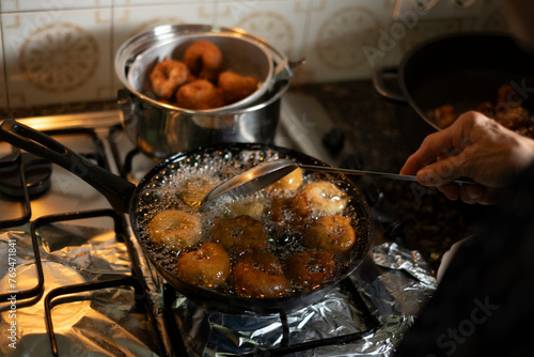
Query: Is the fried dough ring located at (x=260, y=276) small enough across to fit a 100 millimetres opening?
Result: yes
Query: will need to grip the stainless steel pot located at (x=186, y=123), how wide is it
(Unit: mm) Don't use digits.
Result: two hundred six millimetres
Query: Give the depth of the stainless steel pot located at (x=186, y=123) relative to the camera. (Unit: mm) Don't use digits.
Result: one thousand thirty-six millimetres
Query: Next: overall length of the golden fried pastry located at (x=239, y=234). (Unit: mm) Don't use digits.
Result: sixty-three millimetres
